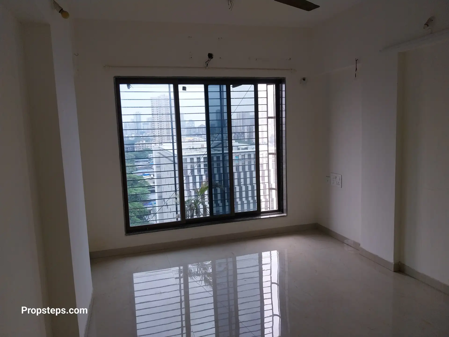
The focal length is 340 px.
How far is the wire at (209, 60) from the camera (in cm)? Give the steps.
Edges: (210, 52), (206, 67)
True size ≈ 19.0 cm
Size in pixels = √((210 − 206)² + (67 − 52)²) = 16 px
Distance = focal length × true size / size in pixels = 340 × 19.0 / 16 = 403.8 cm
